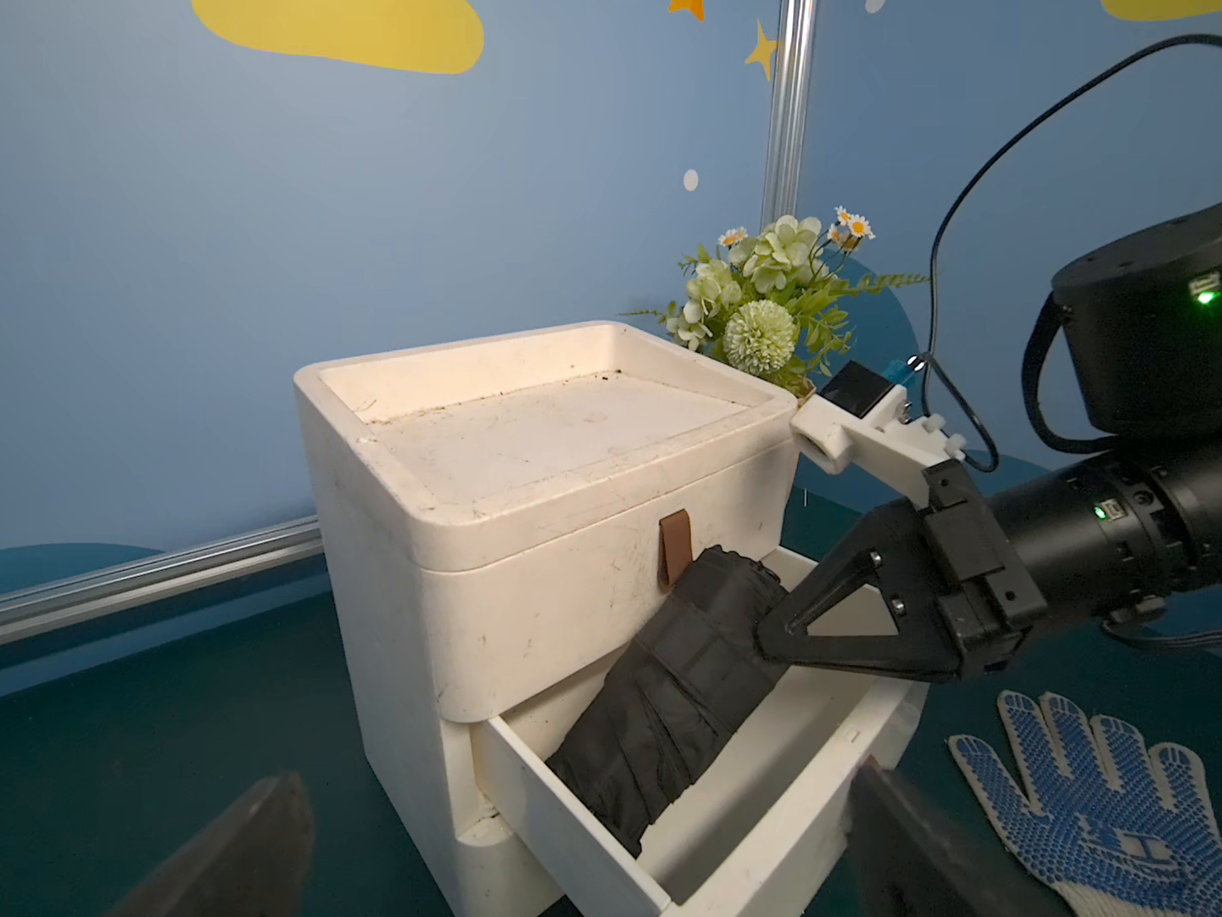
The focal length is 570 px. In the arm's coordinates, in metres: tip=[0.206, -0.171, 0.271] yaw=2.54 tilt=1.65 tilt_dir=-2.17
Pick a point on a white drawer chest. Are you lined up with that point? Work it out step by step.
White drawer chest: pixel (548, 605)
Going straight down, the gripper lands: below the image
Gap right in the image ≈ -0.013 m
Gap up in the image ≈ 0.130 m
Image right, in the arm's axes = (cos(yaw), sin(yaw)) = (cos(2.54), sin(2.54)) = (-0.824, 0.566)
Image up, in the arm's axes = (-sin(yaw), cos(yaw)) = (-0.566, -0.824)
Move = gap right × image right + gap up × image up = -0.013 × (-0.824, 0.566) + 0.130 × (-0.566, -0.824) = (-0.063, -0.114) m
New position = tip + move = (0.206, -0.171) + (-0.063, -0.114) = (0.143, -0.285) m
Distance to move = √((-0.063)² + (-0.114)²) = 0.130 m
Lined up (within 0.02 m)? 0.130 ≥ 0.02, so no
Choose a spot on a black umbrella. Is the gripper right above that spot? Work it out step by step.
Black umbrella: pixel (669, 694)
Going straight down, the gripper lands: below the image
Gap right in the image ≈ 0.041 m
Gap up in the image ≈ 0.131 m
Image right, in the arm's axes = (cos(yaw), sin(yaw)) = (cos(2.54), sin(2.54)) = (-0.824, 0.566)
Image up, in the arm's axes = (-sin(yaw), cos(yaw)) = (-0.566, -0.824)
Move = gap right × image right + gap up × image up = 0.041 × (-0.824, 0.566) + 0.131 × (-0.566, -0.824) = (-0.108, -0.085) m
New position = tip + move = (0.206, -0.171) + (-0.108, -0.085) = (0.098, -0.256) m
Distance to move = √((-0.108)² + (-0.085)²) = 0.137 m
Lined up (within 0.02 m)? 0.137 ≥ 0.02, so no
